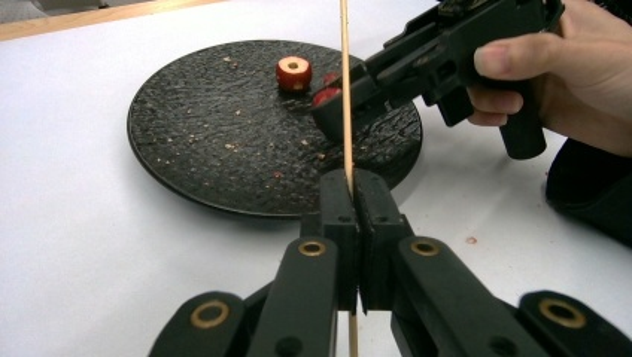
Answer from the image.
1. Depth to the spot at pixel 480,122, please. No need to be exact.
21 cm
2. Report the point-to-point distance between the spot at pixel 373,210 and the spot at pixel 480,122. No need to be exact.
16 cm
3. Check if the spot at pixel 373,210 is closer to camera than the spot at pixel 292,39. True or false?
true
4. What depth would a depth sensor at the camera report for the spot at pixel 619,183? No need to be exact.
19 cm
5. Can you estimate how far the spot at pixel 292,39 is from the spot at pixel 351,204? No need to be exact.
32 cm
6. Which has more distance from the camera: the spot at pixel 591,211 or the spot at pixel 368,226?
the spot at pixel 591,211
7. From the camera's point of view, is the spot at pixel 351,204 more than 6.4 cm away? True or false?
true
